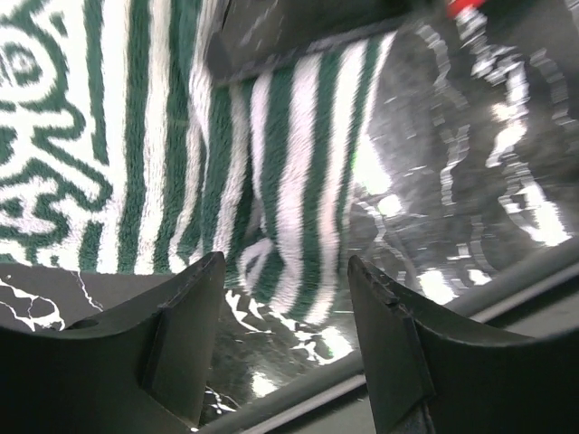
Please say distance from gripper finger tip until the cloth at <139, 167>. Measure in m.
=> around 0.077m
